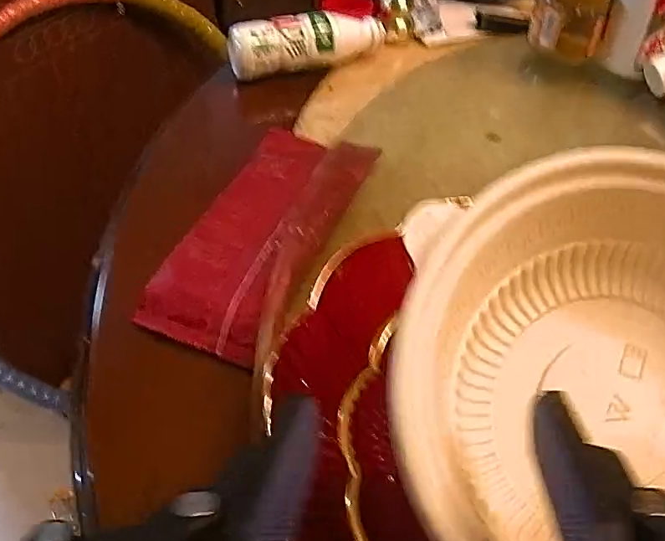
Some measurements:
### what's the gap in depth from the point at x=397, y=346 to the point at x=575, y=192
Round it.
~2 centimetres

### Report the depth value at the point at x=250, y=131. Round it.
~40 centimetres

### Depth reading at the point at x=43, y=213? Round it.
~96 centimetres

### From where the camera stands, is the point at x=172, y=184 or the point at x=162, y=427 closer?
The point at x=162, y=427

